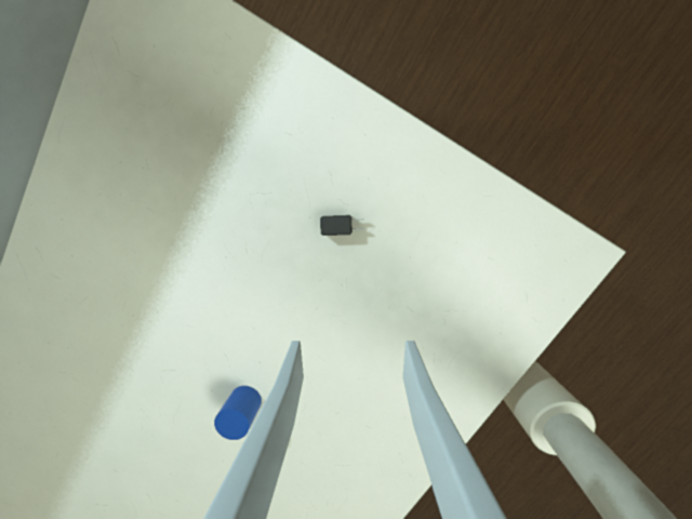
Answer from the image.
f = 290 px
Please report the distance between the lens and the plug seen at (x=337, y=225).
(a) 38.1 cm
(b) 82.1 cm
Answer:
(a)
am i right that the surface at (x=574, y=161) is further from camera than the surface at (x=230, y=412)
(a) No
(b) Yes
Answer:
(b)
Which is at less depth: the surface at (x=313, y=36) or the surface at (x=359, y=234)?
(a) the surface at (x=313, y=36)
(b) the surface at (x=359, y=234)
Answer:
(b)
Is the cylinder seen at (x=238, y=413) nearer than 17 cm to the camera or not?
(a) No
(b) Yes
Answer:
(a)
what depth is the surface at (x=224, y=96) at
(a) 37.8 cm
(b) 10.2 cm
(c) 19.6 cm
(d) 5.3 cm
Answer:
(a)
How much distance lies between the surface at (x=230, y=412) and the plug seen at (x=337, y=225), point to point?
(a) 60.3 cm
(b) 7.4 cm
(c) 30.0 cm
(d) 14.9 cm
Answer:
(c)
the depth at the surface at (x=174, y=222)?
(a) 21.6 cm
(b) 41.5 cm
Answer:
(b)
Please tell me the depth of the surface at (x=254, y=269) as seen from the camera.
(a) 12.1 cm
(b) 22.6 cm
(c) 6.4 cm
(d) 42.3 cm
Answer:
(d)
